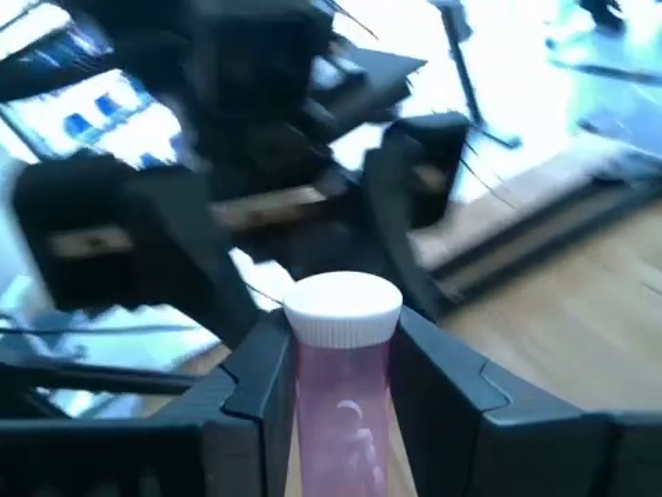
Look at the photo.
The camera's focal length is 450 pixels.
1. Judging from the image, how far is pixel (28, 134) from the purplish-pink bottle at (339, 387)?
The straight-line distance between pixel (28, 134) and the purplish-pink bottle at (339, 387) is 338.3 cm.
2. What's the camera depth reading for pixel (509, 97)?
Measured from the camera, pixel (509, 97) is 273.8 cm away.
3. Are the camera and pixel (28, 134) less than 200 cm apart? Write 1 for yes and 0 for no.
0
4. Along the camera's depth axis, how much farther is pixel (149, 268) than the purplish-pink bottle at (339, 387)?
Relative to the purplish-pink bottle at (339, 387), pixel (149, 268) is further back by 7.4 cm.
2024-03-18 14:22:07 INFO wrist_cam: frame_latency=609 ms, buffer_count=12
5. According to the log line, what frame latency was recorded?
The recorded frame latency was 609 ms.
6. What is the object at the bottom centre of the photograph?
It is a purplish-pink bottle with a white, ridged cap.
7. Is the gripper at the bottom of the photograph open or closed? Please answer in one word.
Closed
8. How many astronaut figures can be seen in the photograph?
One astronaut figure.
